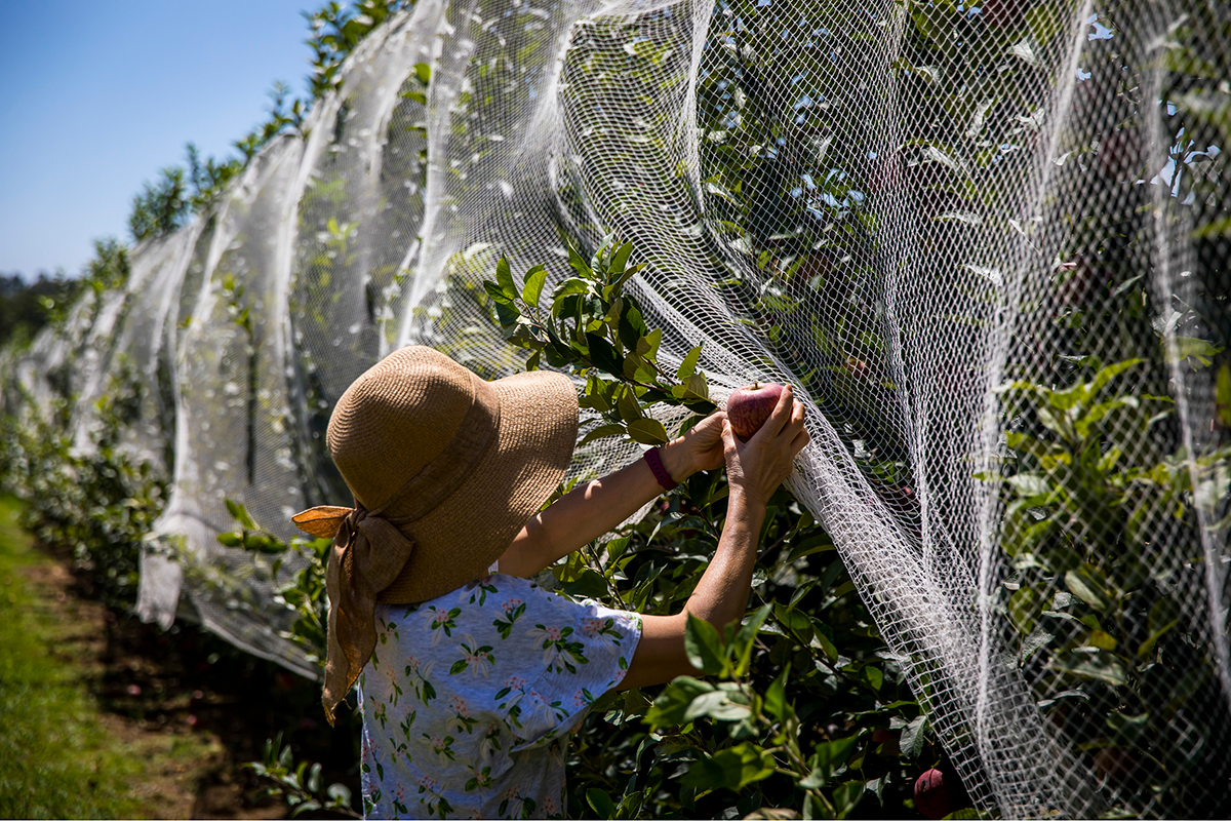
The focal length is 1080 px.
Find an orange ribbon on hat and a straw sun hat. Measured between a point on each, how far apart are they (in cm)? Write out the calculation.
Orange ribbon on hat: at (384, 547), depth ≈ 118.2 cm
Straw sun hat: at (431, 486), depth ≈ 120.3 cm
Difference across the image ≈ 8.0 cm
Depth difference = 120.3 - 118.2 = 2.1 cm
Distance = sqrt(difference across the image^2 + depth difference^2) = sqrt(8.0^2 + 2.1^2) = 8.3 cm
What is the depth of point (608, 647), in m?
1.150
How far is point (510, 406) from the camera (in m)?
1.287
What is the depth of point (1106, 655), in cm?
92.9
